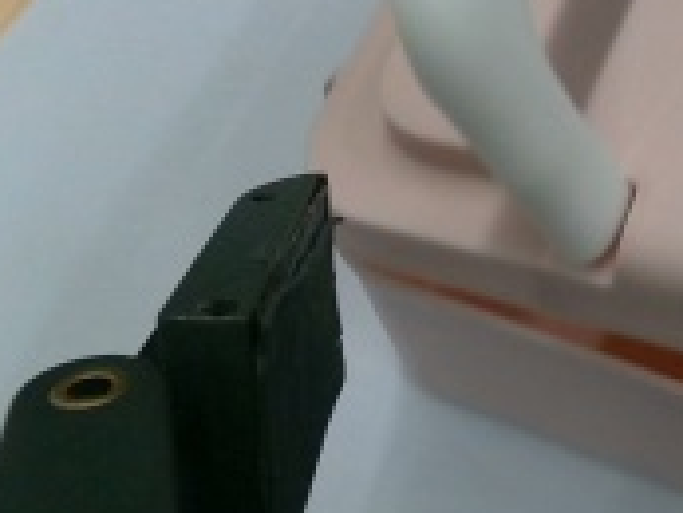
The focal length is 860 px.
Of the white handle located at (x=491, y=21) and the spot at pixel (x=195, y=408), which one is farther from the camera?
1. the spot at pixel (x=195, y=408)
2. the white handle located at (x=491, y=21)

2

Say which is nearer to the lens: the spot at pixel (x=448, y=499) or the spot at pixel (x=227, y=274).
1. the spot at pixel (x=448, y=499)
2. the spot at pixel (x=227, y=274)

2

What's the distance from my viewpoint to the spot at pixel (x=345, y=471)?
1. 32.1 cm
2. 124.4 cm
3. 50.4 cm
4. 79.2 cm

1

